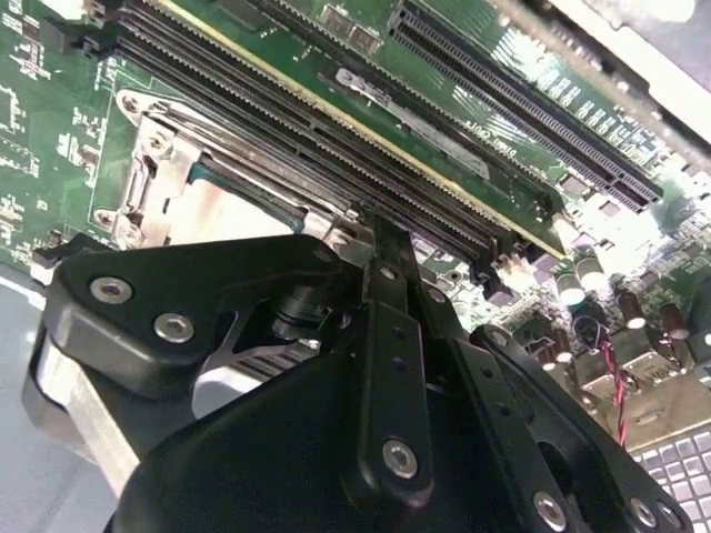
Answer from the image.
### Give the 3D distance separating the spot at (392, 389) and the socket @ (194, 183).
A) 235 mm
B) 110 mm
B)

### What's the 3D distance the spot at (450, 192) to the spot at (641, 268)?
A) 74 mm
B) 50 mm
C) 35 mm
A)

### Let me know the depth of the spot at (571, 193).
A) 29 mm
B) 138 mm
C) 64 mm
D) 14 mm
B)

